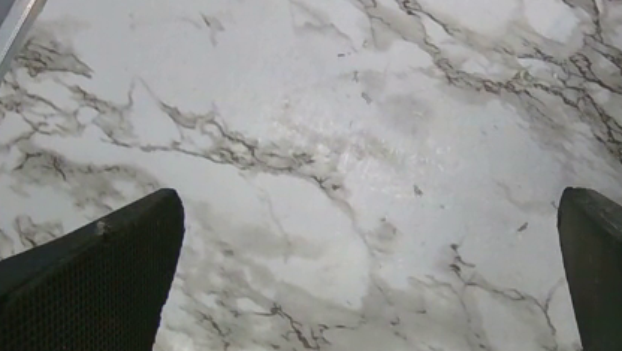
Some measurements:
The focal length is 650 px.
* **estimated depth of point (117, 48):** 34.8cm.
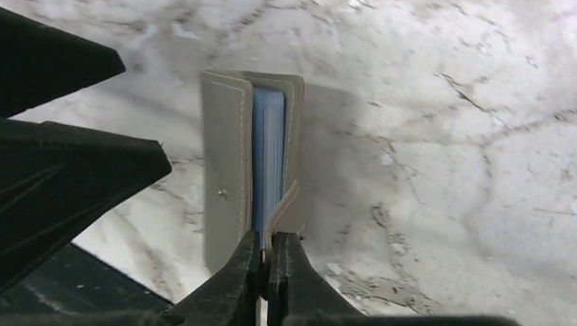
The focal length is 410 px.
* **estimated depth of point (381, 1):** 18.7cm.
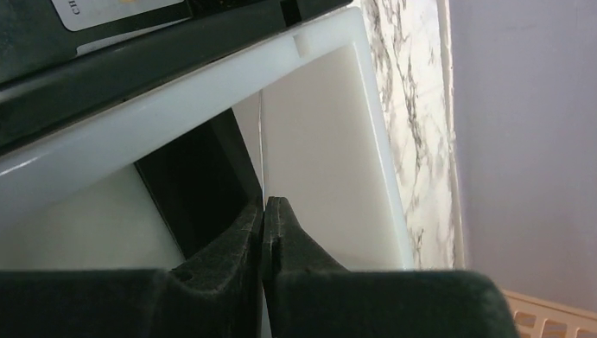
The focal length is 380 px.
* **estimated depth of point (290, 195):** 18.6cm.
